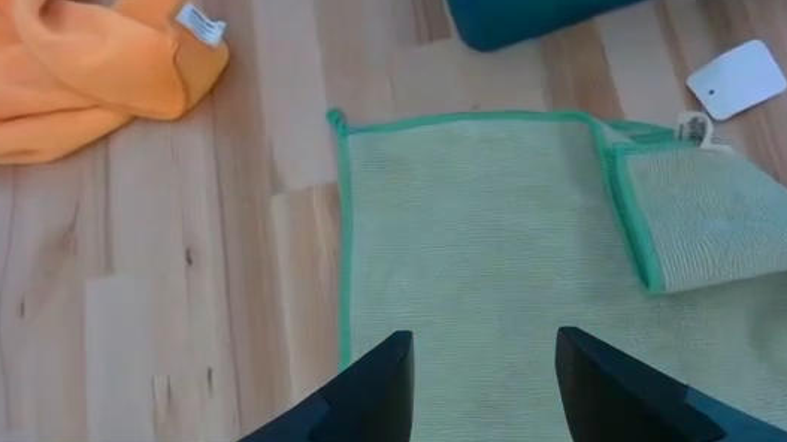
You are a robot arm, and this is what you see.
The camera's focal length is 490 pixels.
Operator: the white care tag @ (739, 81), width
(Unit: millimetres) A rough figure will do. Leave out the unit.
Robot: 34
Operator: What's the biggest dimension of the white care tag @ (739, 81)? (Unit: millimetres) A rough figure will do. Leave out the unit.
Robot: 49
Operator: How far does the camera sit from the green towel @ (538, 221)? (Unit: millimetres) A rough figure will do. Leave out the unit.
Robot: 278
